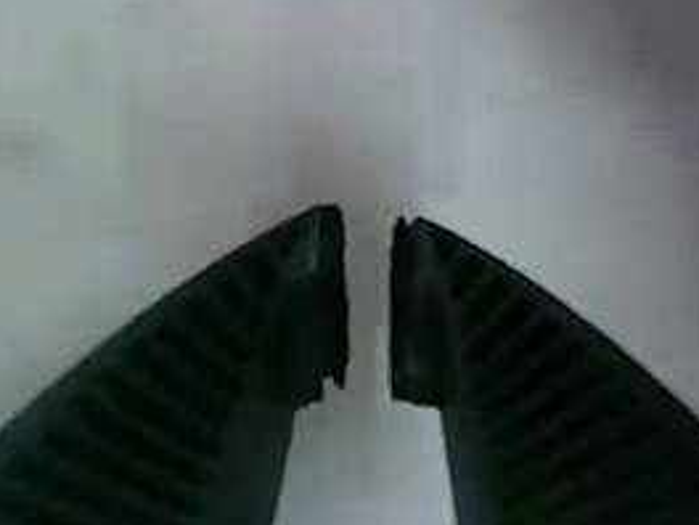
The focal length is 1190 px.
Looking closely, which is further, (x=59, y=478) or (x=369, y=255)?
(x=369, y=255)

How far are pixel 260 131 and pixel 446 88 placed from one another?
22 mm

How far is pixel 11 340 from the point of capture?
0.137 m

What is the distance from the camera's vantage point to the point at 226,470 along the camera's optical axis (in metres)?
0.099

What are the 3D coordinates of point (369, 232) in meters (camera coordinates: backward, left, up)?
(-0.137, -0.002, 0.003)

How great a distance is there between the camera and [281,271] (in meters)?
0.120

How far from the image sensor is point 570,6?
0.445 feet

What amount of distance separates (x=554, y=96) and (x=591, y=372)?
4.2 centimetres

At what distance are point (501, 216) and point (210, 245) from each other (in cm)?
3.3

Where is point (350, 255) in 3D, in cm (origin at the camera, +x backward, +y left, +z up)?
(-13.7, 0.0, 0.1)

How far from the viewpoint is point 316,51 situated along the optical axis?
0.445 feet

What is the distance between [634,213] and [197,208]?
50mm

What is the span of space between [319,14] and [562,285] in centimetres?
4.2

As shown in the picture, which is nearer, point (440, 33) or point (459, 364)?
point (459, 364)

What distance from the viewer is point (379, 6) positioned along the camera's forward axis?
0.135 meters

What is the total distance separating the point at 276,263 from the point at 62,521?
0.119 feet

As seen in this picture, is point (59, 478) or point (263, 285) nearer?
point (59, 478)

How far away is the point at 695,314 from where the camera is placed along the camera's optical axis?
0.456ft

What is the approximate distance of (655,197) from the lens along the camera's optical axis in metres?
0.137

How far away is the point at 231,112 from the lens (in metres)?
0.136

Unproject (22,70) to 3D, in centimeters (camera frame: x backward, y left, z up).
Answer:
(-13.7, 3.7, 2.2)
